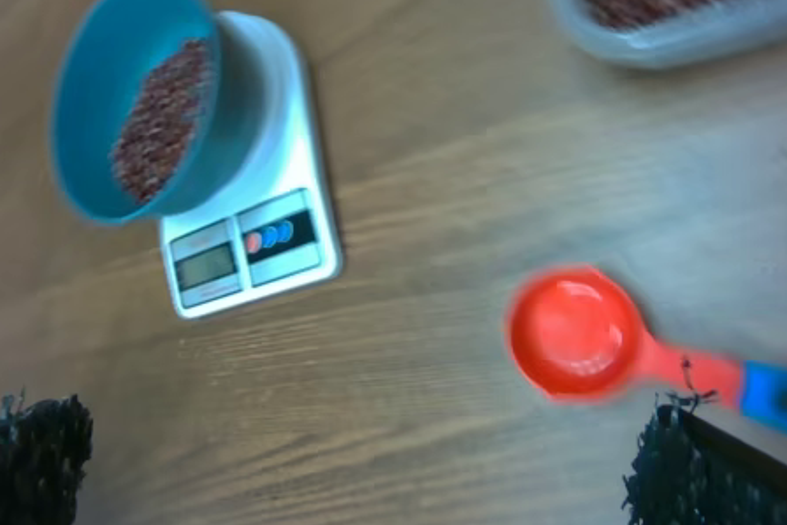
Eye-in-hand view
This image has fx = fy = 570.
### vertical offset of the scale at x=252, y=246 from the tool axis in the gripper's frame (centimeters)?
11.3 centimeters down

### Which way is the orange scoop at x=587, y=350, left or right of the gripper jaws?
right

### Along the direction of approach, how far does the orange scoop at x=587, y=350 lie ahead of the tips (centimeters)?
16.0 centimeters

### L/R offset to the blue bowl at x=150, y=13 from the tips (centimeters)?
16.0 centimeters left

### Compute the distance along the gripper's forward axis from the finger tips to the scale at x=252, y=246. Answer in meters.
0.292 meters

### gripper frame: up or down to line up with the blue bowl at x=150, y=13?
up

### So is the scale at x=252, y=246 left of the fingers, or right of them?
left

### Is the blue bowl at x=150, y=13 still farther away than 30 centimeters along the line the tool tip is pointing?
yes

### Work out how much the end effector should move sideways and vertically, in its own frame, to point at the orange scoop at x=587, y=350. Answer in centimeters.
10.7 centimeters right and 10.3 centimeters down

